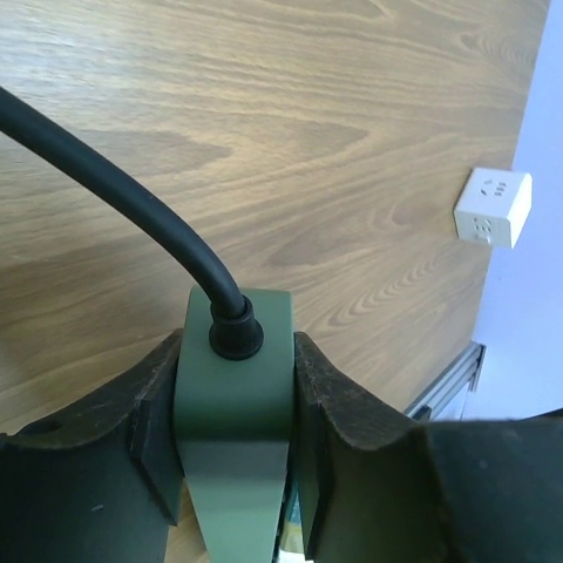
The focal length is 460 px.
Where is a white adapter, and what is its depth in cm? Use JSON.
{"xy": [494, 205], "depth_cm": 46.8}
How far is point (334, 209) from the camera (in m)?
0.31
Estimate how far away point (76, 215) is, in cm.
16.9
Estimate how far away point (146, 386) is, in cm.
9.6
